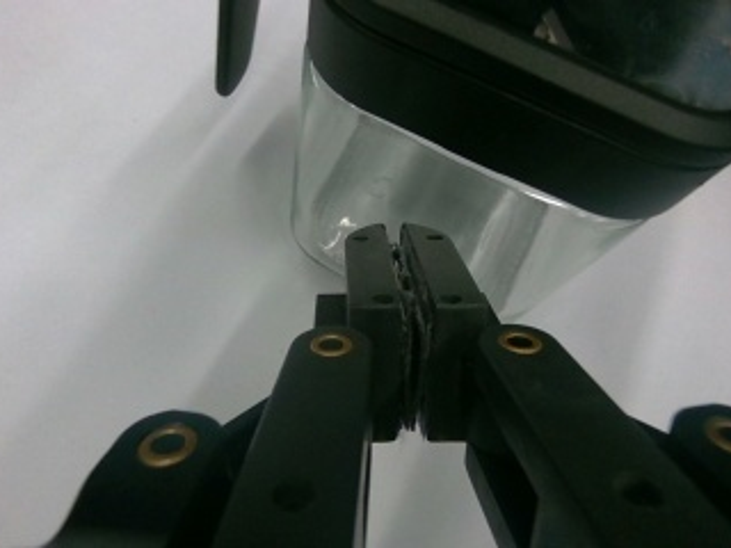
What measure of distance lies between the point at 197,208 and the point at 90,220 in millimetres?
31

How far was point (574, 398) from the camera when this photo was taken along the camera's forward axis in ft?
0.21

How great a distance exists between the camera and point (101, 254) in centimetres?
14.0

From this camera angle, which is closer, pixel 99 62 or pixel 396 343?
pixel 396 343

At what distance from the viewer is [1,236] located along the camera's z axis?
137 mm

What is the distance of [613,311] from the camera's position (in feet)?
0.52

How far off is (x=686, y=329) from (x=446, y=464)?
92 mm

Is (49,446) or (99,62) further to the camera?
(99,62)

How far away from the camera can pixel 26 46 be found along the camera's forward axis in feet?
0.53

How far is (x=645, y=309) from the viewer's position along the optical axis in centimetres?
16.1

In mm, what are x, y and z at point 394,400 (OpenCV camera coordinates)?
(5, 21, 84)

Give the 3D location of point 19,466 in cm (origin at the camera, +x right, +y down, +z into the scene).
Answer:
(-8.4, 4.7, 11.8)

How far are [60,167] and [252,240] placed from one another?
0.205 feet

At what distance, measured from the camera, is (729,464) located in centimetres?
5.7

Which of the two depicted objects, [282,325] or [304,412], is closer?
[304,412]

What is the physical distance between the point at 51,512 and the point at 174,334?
0.05m

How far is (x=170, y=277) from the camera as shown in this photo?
0.14 meters
